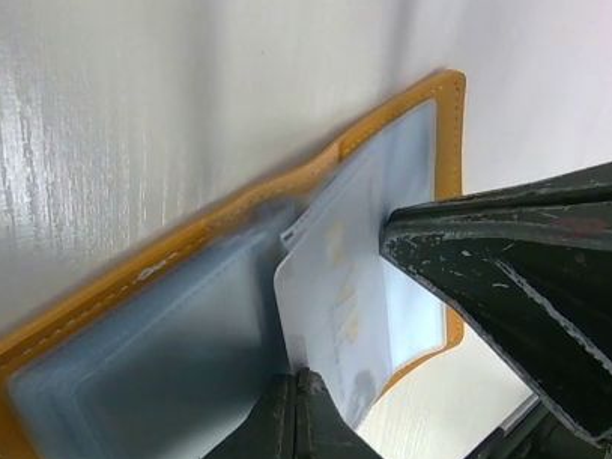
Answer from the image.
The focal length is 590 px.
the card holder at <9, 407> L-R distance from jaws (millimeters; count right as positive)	-50
